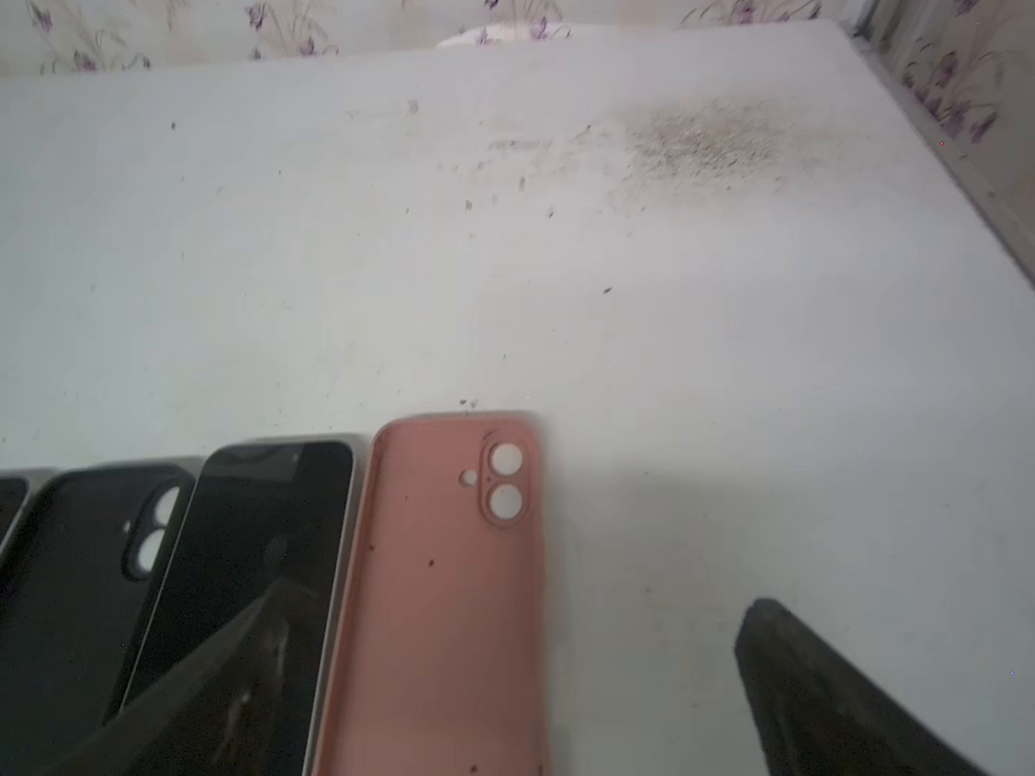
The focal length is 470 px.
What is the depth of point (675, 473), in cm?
20.2
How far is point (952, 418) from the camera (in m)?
0.205
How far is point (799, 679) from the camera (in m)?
0.071
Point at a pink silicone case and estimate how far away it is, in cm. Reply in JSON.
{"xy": [433, 705], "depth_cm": 16.5}
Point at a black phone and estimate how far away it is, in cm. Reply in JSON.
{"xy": [33, 682], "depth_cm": 17.7}
